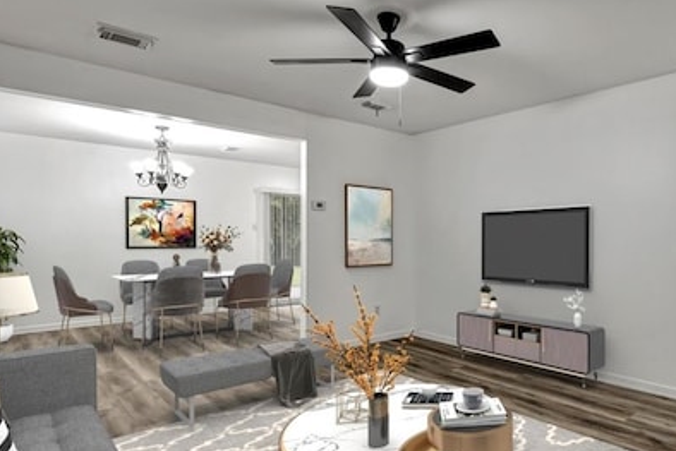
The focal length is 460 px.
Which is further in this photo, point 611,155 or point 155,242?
point 155,242

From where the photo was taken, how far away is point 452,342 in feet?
17.5

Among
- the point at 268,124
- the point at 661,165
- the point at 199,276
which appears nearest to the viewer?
the point at 661,165

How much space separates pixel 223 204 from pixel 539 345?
605 centimetres

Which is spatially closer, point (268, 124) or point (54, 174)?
point (268, 124)

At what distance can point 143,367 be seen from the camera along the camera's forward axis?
4.93 meters

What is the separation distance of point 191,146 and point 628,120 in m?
6.00

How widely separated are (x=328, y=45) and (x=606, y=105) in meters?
2.49

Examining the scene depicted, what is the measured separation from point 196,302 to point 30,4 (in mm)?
3596

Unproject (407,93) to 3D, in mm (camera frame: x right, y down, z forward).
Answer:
(672, -1217, 4284)

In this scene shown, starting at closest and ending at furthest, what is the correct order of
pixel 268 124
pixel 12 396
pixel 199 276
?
pixel 12 396 → pixel 268 124 → pixel 199 276

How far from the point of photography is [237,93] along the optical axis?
4.58m

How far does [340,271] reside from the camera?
534cm

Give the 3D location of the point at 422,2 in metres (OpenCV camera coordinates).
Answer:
(0.49, -1.24, 2.60)

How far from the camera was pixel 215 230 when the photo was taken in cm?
837

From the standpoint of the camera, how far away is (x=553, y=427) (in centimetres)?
288

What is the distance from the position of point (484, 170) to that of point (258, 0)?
3092 mm

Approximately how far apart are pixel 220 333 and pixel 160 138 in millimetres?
2690

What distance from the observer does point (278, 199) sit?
917 centimetres

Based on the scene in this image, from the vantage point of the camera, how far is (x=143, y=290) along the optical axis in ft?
19.7

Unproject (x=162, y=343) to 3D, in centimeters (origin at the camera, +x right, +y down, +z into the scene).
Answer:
(-199, 141, 583)

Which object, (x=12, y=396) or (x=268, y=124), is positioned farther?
(x=268, y=124)

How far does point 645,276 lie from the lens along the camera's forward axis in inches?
137
